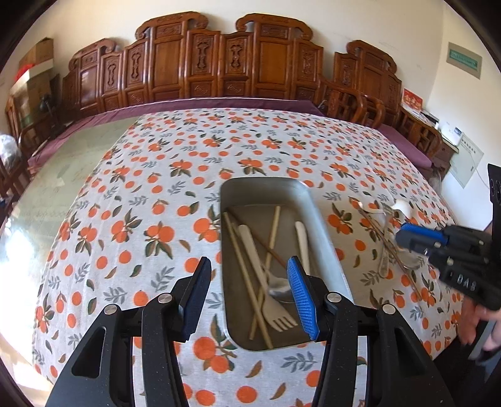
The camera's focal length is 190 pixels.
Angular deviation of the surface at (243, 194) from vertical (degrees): 4
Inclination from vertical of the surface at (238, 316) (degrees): 90
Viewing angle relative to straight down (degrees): 44
